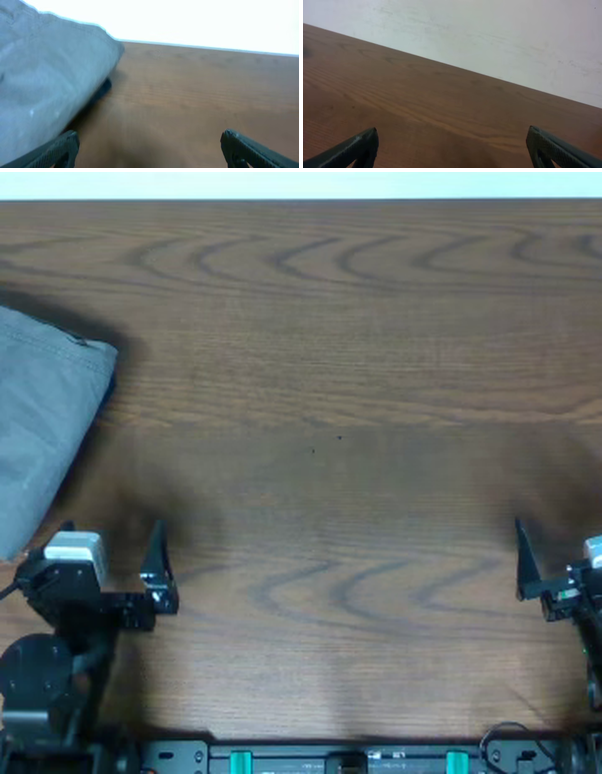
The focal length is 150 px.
I need to center on the navy garment near <103, 88>. Shift left or right?

left

Should you shift left or right to be lined up with the grey shorts near <42, 84>?

left

What distance is the grey shorts near <42, 84> from the camera at?

approximately 18.2 cm

